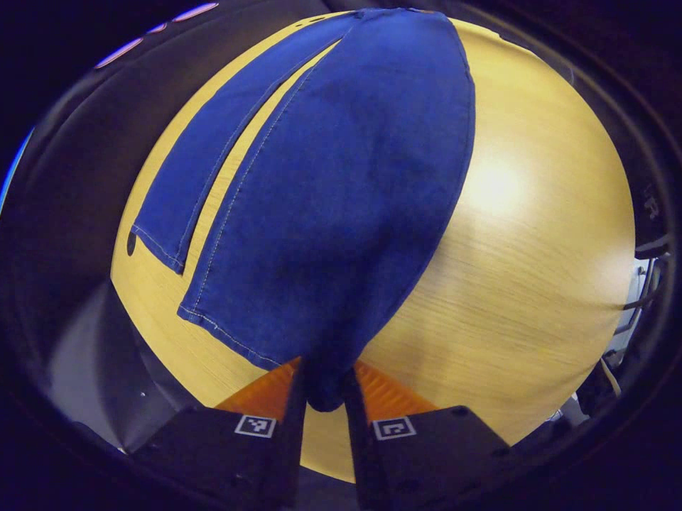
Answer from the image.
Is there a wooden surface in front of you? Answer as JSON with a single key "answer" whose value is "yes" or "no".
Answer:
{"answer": "yes"}
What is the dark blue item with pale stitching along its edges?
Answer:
A pair of jeans
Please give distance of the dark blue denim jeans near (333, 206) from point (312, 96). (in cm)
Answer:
16.6 centimetres.
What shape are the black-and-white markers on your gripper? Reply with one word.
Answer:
Square
